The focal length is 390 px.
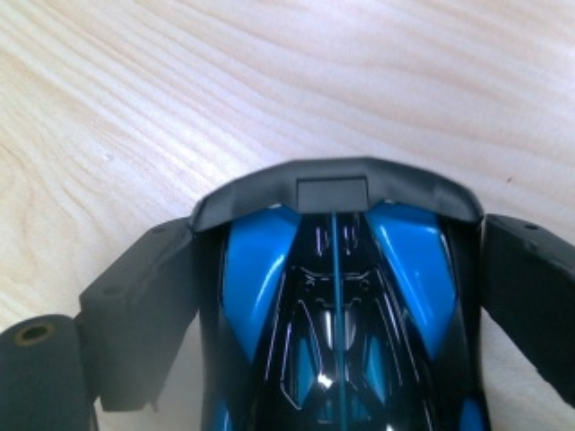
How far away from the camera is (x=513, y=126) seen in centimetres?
13.1

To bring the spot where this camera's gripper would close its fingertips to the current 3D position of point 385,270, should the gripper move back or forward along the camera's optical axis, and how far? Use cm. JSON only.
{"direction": "back", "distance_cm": 3.7}

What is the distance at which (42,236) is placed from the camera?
0.14m

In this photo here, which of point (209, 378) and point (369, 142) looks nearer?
point (209, 378)

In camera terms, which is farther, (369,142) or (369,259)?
(369,142)

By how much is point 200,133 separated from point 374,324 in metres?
0.10

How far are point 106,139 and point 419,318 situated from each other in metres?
0.13

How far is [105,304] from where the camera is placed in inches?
2.48

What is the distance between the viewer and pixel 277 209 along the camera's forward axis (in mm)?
82

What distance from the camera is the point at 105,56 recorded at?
165 millimetres

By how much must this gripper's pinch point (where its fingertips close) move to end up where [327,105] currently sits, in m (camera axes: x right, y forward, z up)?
(0.001, 0.031, 0.047)

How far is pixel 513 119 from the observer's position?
0.13 meters

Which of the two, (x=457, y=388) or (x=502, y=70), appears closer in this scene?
(x=457, y=388)

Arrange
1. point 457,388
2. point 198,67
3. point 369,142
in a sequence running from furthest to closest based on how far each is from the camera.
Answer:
point 198,67 → point 369,142 → point 457,388

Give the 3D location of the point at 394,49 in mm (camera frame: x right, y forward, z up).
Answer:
(42, 149, 64)

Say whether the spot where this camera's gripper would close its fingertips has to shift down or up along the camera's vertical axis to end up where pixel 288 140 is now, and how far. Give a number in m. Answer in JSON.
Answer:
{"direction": "up", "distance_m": 0.033}

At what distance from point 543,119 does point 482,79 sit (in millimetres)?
25

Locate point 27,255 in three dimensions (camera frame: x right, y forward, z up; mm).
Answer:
(-87, 134, -14)

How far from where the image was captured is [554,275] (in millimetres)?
66

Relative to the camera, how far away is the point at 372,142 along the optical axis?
135 mm

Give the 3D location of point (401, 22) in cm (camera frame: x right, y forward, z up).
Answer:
(4.6, 15.3, 7.7)

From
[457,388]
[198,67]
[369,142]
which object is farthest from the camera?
[198,67]

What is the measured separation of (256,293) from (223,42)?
122mm

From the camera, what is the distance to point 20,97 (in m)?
0.16

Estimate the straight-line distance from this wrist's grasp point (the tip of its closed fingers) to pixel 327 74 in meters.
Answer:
0.07

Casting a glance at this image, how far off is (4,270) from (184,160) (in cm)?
6.9
